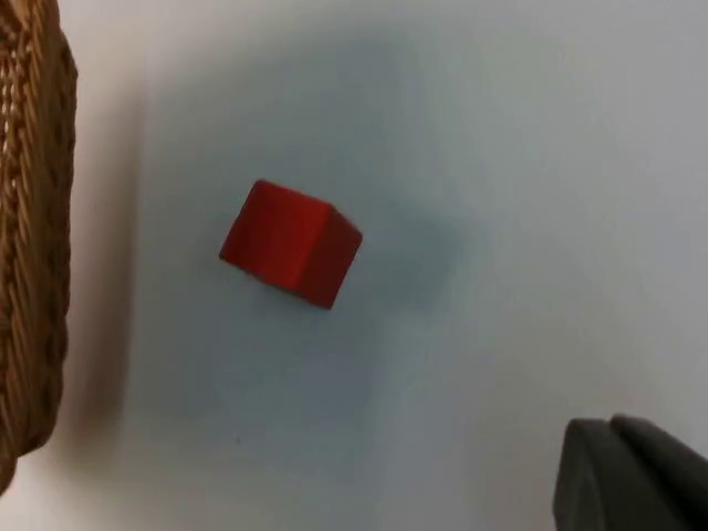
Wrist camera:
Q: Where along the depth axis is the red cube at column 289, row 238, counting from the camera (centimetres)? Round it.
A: It's about 34 centimetres away.
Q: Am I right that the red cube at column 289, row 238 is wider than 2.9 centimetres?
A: Yes
